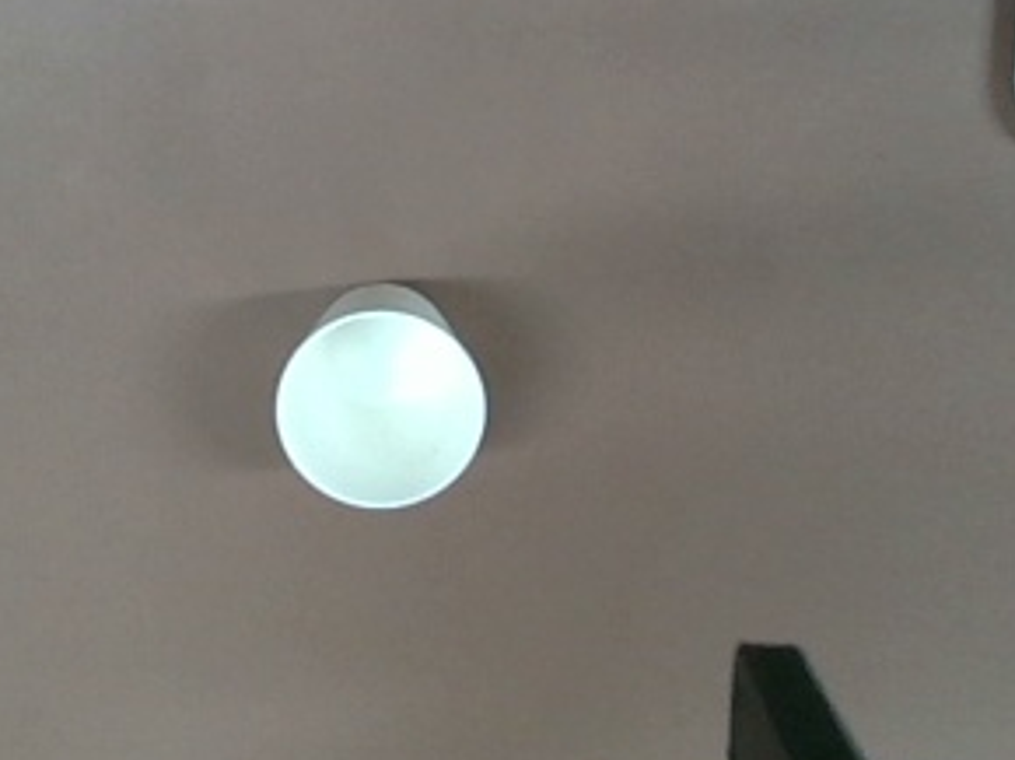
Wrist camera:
### Depth estimate for the cup located at (379,401), please. (Unit: centimetres) Round it. Tell me briefly.
50 centimetres or so.

### From this photo, how wide is the cup located at (379,401), in centimetres? Round it. Tell me briefly.
I'd put it at 8 centimetres.

